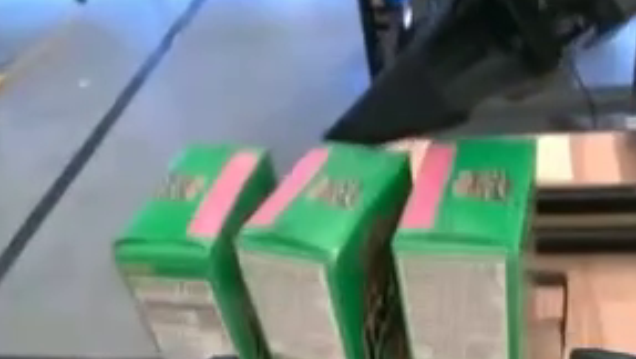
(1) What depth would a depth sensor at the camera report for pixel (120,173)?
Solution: about 259.2 cm
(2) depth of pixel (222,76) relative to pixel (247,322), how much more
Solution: about 285.0 cm
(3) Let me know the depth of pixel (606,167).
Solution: about 69.8 cm
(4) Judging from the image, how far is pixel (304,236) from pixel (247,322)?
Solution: about 5.6 cm
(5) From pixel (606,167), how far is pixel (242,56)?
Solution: about 269.2 cm
